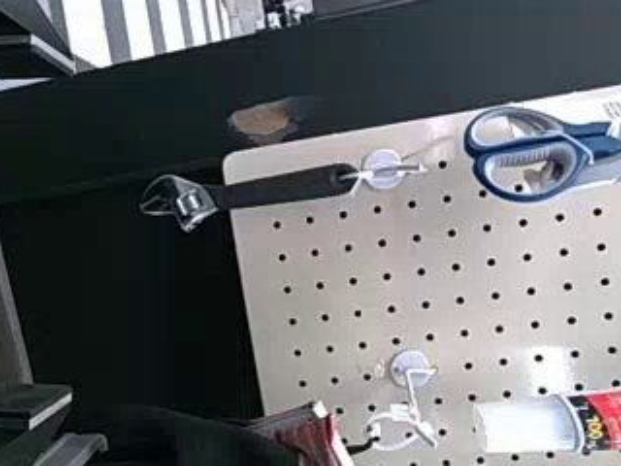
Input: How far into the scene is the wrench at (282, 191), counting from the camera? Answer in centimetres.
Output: 28.3 cm
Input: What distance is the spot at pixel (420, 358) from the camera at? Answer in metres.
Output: 0.385 m
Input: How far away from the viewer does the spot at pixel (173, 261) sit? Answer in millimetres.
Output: 420 mm
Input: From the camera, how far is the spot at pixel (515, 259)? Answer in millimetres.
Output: 374 mm
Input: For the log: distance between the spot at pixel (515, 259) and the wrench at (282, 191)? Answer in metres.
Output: 0.220 m
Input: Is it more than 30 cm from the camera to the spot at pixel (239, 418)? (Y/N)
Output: Y
